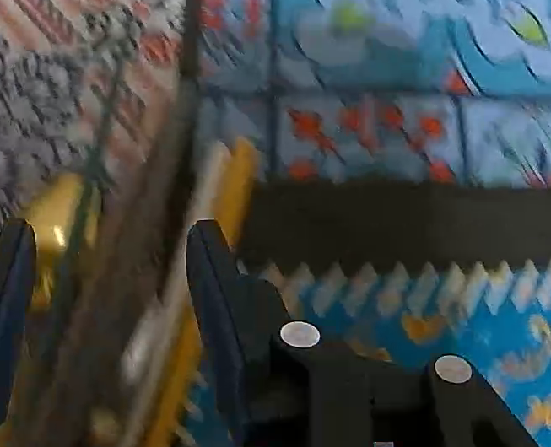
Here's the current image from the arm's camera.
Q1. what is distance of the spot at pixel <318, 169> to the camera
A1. 16.9 centimeters.

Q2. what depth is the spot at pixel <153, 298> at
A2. 16.3 centimeters.

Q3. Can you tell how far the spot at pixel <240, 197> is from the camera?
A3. 16.4 centimeters.

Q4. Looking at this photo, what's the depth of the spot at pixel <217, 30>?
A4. 17.8 centimeters.

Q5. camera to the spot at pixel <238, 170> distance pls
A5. 16.5 centimeters.

